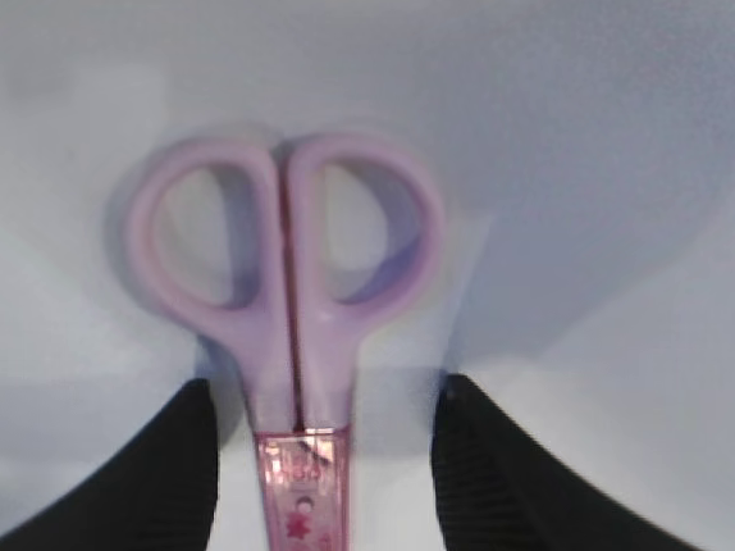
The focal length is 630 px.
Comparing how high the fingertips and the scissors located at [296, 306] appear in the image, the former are lower.
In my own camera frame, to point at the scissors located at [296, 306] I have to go up.
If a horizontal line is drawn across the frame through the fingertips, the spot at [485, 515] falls below it.
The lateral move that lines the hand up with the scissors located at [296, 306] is 4 millimetres to the left.
